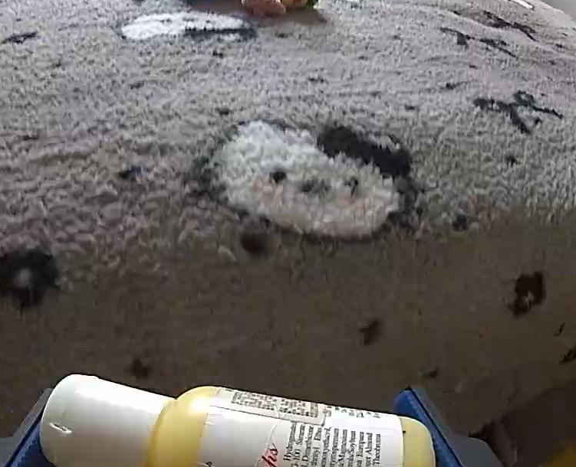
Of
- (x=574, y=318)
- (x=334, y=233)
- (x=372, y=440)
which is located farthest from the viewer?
(x=574, y=318)

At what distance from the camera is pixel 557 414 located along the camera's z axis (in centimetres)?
64.8

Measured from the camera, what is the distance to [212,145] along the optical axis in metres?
0.215

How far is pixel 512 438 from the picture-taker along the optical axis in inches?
23.46

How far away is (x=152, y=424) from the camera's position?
85 mm

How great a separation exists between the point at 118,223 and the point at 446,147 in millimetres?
174

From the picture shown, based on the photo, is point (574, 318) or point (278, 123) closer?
point (278, 123)

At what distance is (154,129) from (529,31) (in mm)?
528

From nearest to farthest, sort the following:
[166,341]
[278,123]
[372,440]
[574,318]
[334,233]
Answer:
1. [372,440]
2. [166,341]
3. [334,233]
4. [278,123]
5. [574,318]

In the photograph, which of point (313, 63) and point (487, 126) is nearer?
point (487, 126)

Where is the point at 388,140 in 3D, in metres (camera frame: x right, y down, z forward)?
(0.052, -0.048, 0.237)

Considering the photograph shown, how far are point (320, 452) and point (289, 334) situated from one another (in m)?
0.114

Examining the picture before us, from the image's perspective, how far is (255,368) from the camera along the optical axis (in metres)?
0.195

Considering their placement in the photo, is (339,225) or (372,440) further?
(339,225)

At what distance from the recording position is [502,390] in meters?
0.293

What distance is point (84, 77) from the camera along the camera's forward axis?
25.1cm

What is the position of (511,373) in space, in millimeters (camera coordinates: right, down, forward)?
(151, 89, 279)

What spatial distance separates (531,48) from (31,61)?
47.2 centimetres

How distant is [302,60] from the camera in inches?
12.09

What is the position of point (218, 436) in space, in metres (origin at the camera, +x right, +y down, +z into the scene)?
(-0.012, 0.038, 0.081)

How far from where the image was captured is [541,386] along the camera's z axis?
328mm

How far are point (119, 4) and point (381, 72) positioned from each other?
228 millimetres

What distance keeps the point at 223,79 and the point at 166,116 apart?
0.058 metres
